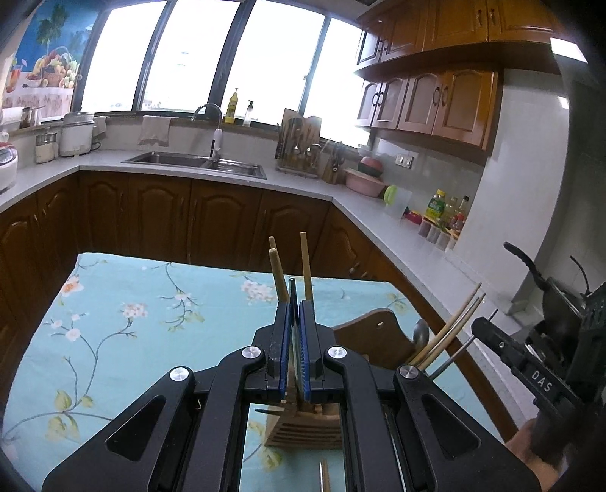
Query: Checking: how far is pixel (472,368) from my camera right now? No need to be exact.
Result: 13 inches
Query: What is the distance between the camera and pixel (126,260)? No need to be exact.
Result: 16 inches
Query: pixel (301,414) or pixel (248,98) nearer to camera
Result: Pixel (301,414)
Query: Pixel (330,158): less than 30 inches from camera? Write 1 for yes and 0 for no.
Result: 0
